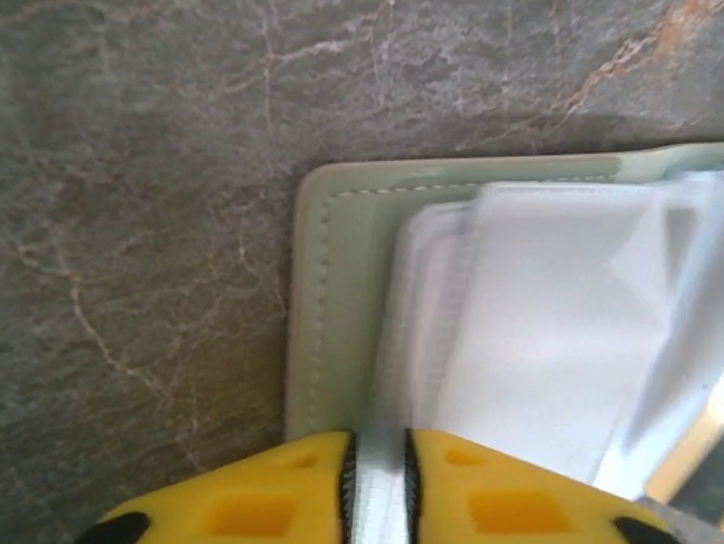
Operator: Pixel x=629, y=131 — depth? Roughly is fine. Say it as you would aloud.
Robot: ten centimetres
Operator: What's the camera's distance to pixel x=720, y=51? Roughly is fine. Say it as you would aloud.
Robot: eleven centimetres
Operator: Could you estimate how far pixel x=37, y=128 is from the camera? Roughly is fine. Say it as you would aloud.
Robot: five centimetres
